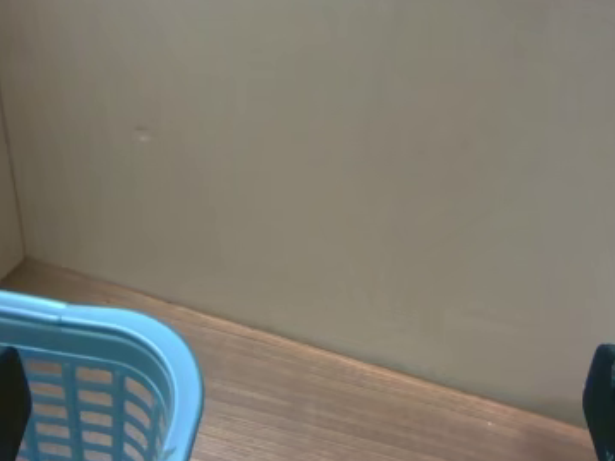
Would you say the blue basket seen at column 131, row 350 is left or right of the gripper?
Horizontally, the blue basket seen at column 131, row 350 is offset from the gripper to the left.
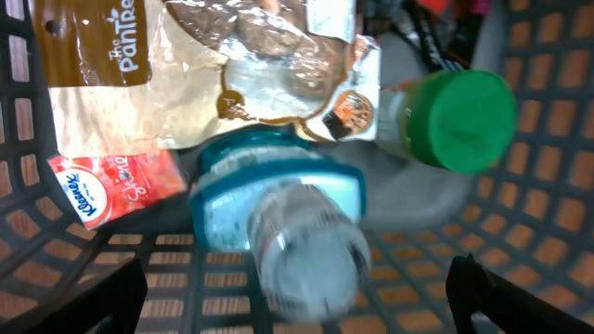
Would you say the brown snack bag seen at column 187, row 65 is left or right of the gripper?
Horizontally, the brown snack bag seen at column 187, row 65 is offset from the gripper to the left.
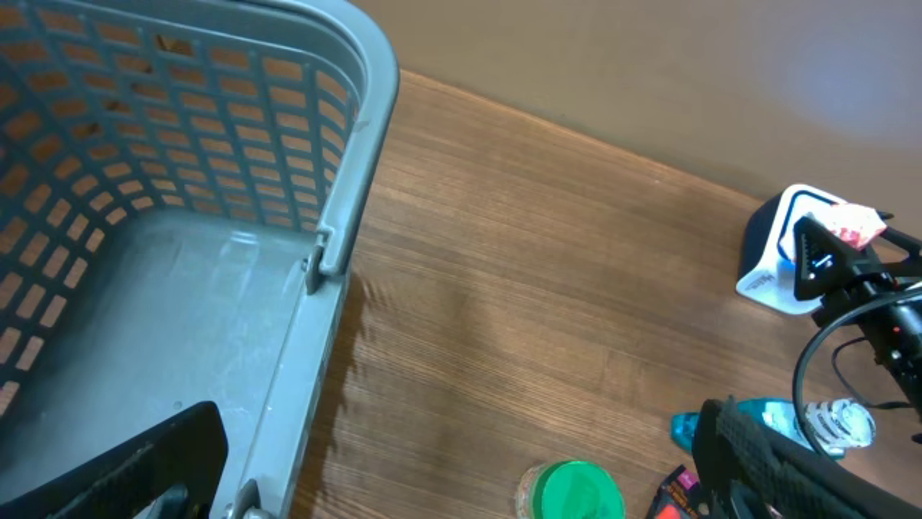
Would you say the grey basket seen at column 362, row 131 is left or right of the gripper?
Horizontally, the grey basket seen at column 362, row 131 is offset from the gripper to the left.
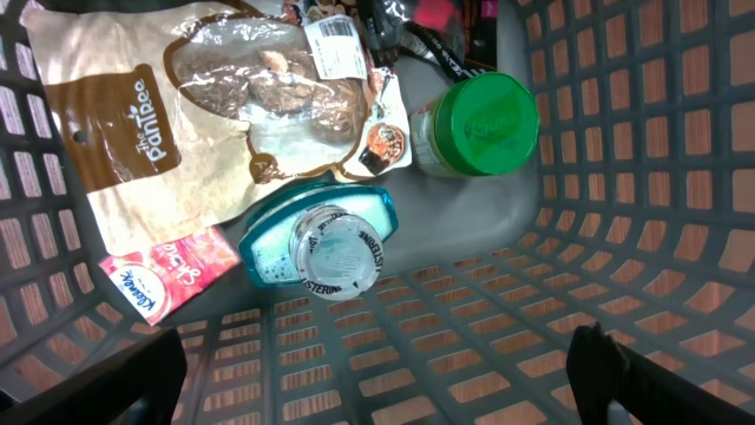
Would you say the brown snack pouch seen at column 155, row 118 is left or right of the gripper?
Horizontally, the brown snack pouch seen at column 155, row 118 is offset from the gripper to the left.
